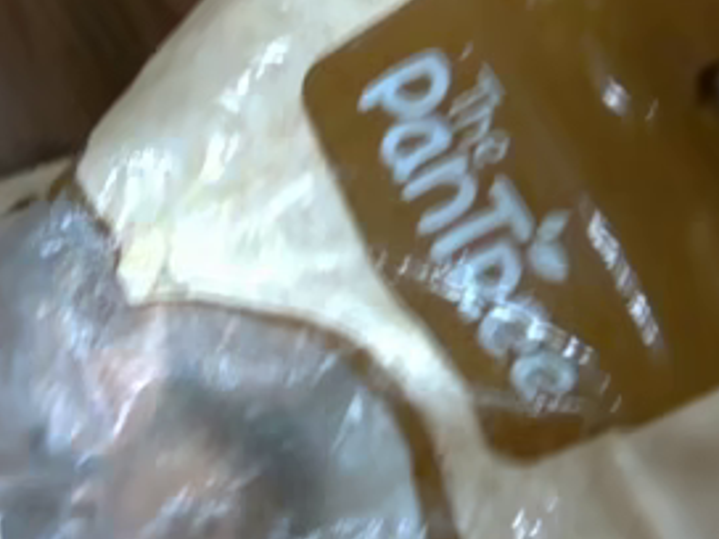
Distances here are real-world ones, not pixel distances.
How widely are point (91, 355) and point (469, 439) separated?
0.073 metres

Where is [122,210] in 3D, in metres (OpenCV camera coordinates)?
(-0.043, -0.011, 0.158)

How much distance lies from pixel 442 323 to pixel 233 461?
46 millimetres

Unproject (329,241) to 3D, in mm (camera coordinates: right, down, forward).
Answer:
(-5, -5, 142)

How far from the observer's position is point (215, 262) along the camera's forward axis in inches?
5.95

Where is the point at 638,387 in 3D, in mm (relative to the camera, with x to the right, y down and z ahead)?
(41, 17, 127)

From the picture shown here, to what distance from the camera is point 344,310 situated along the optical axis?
14.4 cm

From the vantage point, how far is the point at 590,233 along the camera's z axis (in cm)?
12.5

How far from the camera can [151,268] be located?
15.6 cm

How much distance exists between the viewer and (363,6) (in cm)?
13.9

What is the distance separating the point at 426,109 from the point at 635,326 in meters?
0.046

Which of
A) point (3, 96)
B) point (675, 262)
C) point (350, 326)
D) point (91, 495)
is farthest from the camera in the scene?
point (3, 96)

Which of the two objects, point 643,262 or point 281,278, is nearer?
point 643,262

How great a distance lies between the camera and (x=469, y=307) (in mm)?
135

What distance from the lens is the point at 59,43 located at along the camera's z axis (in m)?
0.208

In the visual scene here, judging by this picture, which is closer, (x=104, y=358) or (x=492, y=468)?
(x=492, y=468)

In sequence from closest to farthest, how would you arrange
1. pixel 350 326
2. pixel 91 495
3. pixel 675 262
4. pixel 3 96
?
pixel 675 262
pixel 350 326
pixel 91 495
pixel 3 96

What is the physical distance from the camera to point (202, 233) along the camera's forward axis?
0.497 ft

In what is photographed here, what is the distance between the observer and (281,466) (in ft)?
0.494

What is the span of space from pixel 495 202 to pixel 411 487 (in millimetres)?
49

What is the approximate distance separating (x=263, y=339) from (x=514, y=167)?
53 mm

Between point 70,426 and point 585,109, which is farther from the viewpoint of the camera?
point 70,426

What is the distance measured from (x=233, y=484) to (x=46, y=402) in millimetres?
44
